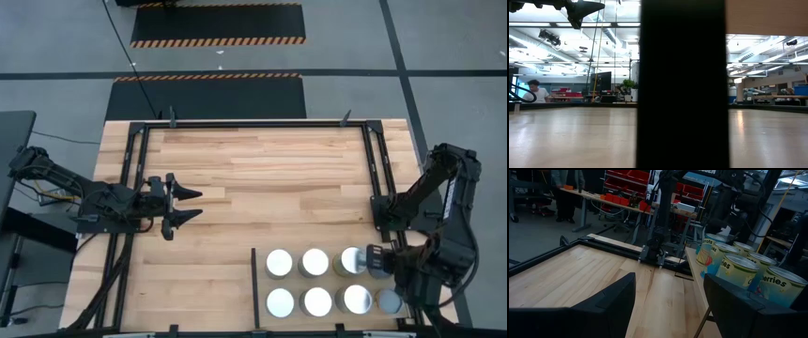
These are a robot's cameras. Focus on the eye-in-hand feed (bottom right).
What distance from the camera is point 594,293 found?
480 mm

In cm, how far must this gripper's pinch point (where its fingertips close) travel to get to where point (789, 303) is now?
31.8

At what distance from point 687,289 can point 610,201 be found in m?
3.117

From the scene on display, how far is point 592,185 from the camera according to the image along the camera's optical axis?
3.745 metres

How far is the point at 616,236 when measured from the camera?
3447 mm

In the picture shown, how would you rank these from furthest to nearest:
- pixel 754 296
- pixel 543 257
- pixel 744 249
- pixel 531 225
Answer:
1. pixel 531 225
2. pixel 543 257
3. pixel 744 249
4. pixel 754 296

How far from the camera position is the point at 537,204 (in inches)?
149.57

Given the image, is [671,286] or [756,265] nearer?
[756,265]

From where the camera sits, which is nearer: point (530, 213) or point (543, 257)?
point (543, 257)

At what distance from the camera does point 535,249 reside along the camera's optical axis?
7.341 feet

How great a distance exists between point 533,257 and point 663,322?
1.666ft

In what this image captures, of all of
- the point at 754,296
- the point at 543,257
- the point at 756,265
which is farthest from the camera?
the point at 543,257

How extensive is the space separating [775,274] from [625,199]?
131.55 inches

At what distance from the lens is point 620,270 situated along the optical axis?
661 mm

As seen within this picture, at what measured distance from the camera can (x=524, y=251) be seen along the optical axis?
2099 mm

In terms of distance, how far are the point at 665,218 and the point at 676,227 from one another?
284.3cm

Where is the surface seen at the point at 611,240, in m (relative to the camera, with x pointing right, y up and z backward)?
(-0.304, 0.089, -0.943)

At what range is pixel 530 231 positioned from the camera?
2.738m

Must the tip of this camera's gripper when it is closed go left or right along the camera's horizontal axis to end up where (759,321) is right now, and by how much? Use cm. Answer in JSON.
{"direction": "right", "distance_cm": 2.8}

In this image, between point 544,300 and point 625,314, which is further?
point 544,300

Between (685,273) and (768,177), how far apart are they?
54.3 cm

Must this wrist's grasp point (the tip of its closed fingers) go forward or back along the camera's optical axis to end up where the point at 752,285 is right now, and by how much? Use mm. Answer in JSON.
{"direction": "forward", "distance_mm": 256}

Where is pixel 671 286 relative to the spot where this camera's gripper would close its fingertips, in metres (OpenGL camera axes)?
(0.040, -0.119, -0.544)

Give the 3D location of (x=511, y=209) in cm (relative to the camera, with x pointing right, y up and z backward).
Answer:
(-308.7, 93.0, -312.2)

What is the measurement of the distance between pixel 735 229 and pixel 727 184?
16.3 cm

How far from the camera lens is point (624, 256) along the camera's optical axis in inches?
31.41

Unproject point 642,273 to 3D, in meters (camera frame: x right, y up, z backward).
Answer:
(-0.081, -0.086, -0.688)
